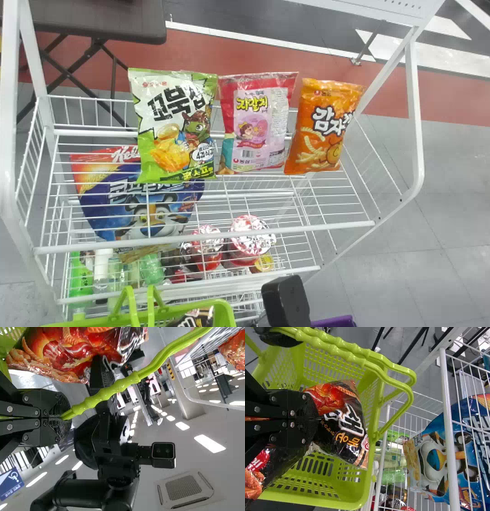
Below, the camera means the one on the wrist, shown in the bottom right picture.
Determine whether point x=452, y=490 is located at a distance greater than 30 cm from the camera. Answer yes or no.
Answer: No.
